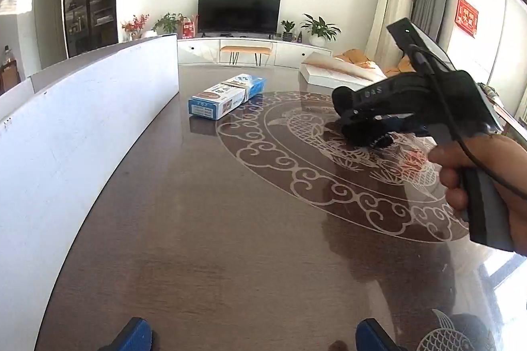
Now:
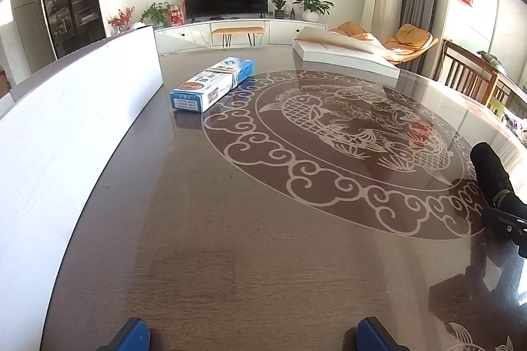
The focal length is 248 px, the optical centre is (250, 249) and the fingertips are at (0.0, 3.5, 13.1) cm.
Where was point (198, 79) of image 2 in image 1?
[214, 90]
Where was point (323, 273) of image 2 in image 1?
[318, 263]
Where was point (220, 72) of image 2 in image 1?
[234, 86]
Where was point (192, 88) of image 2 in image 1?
[209, 97]
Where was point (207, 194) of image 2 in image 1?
[220, 187]
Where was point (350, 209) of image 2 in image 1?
[344, 209]
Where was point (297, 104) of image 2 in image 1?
[301, 121]
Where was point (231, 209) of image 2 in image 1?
[242, 200]
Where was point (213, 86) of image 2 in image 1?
[228, 98]
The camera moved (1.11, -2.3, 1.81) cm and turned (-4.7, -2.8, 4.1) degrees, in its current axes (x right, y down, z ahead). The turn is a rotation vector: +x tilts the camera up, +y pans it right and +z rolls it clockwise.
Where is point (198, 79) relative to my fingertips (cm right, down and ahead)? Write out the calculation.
Match in image 1: (214, 90)
Lens distortion: too large to triangulate
Depth by eye ≈ 22.4 cm
Right of the camera ≈ -5.8 cm
Down from the camera ≈ -19.0 cm
From the fingertips = (right, down, depth) - fingertips = (-5.8, -19.0, 22.4) - (0.0, 3.5, 13.1) = (-5.8, -22.5, 9.3) cm
Between the fingers? no
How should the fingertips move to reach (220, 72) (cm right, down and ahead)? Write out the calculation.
Match in image 1: (234, 86)
Lens distortion: too large to triangulate
Depth by eye ≈ 23.6 cm
Right of the camera ≈ -3.6 cm
Down from the camera ≈ -21.1 cm
From the fingertips = (right, down, depth) - fingertips = (-3.6, -21.1, 23.6) - (0.0, 3.5, 13.1) = (-3.6, -24.6, 10.5) cm
Between the fingers? no
